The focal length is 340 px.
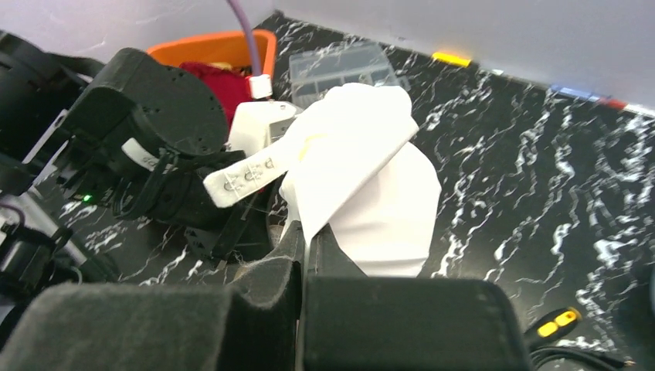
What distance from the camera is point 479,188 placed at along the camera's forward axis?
0.505m

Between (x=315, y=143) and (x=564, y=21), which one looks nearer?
(x=315, y=143)

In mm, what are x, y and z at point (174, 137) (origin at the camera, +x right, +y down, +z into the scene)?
(-82, -27, 178)

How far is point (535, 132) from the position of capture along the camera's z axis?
556mm

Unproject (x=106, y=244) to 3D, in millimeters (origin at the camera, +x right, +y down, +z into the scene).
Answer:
(-354, 89, 531)

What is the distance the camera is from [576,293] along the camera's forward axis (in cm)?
39.9

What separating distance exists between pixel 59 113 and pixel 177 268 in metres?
0.335

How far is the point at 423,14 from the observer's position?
2.269ft

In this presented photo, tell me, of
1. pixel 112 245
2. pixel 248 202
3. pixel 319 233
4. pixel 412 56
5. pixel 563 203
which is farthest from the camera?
pixel 412 56

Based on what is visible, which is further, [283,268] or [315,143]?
[315,143]

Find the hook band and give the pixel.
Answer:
(239, 182)

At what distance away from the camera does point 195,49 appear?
67.2 cm

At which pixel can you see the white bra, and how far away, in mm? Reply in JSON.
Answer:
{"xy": [363, 155], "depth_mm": 135}

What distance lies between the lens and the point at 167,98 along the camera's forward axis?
0.181 m

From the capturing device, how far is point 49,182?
2.088 feet

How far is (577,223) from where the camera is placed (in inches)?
17.77

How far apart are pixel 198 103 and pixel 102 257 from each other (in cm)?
45.1

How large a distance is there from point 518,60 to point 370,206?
654 mm

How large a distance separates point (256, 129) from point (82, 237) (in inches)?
18.08
